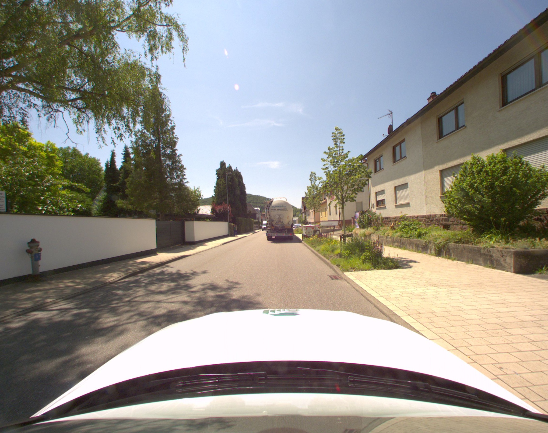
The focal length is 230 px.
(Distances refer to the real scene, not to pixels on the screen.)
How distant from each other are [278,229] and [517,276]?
58.2 ft

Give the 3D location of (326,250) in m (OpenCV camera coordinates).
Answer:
(2.59, 1.66, 11.01)

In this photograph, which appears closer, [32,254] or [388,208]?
[32,254]

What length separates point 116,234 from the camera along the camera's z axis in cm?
953

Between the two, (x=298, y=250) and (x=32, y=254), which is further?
(x=298, y=250)

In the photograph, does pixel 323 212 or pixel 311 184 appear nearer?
pixel 311 184

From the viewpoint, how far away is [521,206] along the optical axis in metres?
6.37

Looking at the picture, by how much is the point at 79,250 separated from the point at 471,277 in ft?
37.9

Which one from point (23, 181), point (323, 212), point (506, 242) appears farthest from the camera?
point (323, 212)

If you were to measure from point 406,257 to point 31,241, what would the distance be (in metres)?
11.8

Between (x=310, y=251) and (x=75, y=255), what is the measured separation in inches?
391

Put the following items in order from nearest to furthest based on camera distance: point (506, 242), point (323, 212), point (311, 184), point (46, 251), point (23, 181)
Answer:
1. point (506, 242)
2. point (46, 251)
3. point (23, 181)
4. point (311, 184)
5. point (323, 212)

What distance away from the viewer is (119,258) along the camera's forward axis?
31.7ft

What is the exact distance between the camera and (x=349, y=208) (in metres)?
31.1

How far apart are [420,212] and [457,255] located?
23.7ft

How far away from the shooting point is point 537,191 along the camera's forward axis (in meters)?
6.14

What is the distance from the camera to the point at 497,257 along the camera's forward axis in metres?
5.76

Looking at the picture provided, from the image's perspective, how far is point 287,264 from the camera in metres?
8.64

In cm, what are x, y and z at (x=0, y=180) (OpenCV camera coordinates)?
(-832, -108, 708)

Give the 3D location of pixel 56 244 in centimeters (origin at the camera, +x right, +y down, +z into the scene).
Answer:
(-662, 84, 699)

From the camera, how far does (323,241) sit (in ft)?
44.9

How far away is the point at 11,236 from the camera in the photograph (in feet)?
19.2

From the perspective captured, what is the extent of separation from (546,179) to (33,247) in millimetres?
14123
